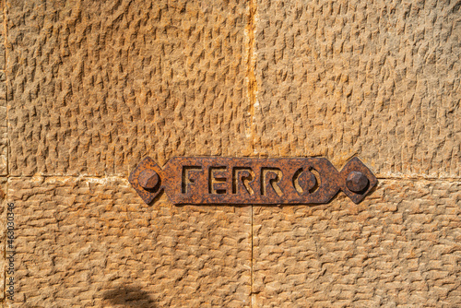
The physical length of the metal sign plate comes to roughly 400 mm.
Looking through the camera, the metal sign plate is about 712 mm away.
